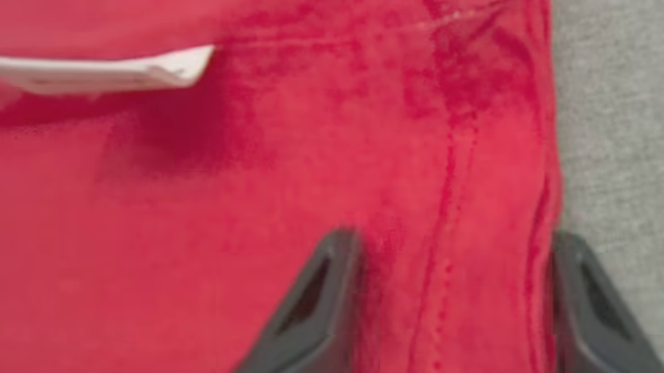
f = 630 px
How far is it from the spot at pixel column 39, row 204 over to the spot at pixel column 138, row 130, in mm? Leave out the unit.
25
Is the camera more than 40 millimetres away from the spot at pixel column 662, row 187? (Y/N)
Y
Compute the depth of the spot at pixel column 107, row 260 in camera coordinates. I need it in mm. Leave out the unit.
126
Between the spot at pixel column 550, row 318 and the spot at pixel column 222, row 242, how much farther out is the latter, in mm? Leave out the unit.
31
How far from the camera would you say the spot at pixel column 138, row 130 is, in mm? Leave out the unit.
143
